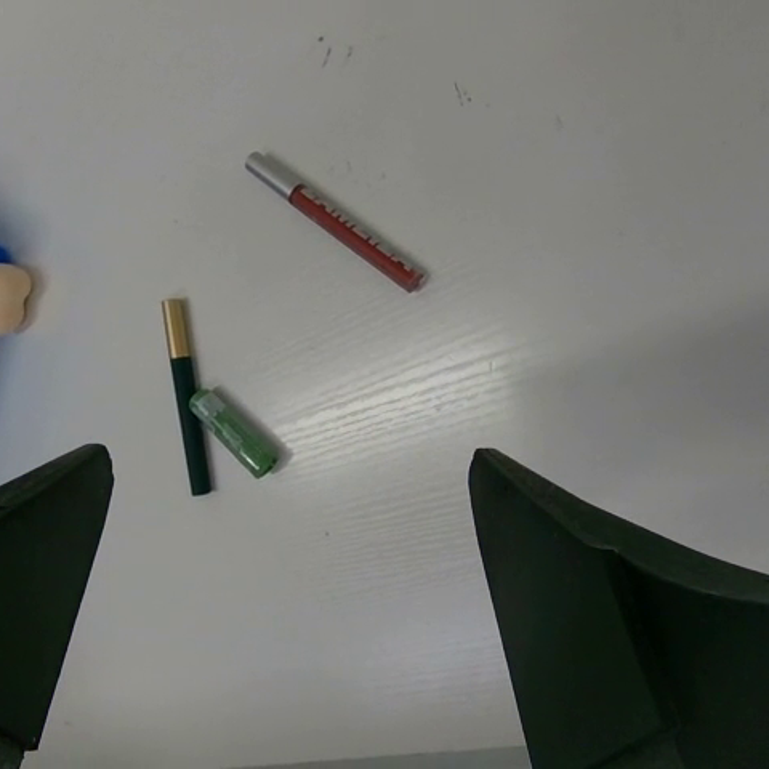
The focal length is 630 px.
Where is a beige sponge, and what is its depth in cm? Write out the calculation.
Position in the image: (2, 298)
Opposite edges: (4, 263), (4, 335)
Size in pixels = 335 − 263 = 72 px
Actual size ≈ 5.7 cm
Distance = focal length × actual size ÷ size in pixels = 630 × 5.7 ÷ 72 = 49.9 cm
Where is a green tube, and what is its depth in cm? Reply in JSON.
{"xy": [231, 434], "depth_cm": 39.1}
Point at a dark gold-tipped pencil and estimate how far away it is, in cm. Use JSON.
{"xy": [183, 402], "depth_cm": 41.3}
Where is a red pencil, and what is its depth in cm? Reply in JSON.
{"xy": [338, 221], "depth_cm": 35.2}
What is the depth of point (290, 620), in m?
0.396
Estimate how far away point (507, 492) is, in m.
0.121
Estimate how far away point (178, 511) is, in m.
0.434
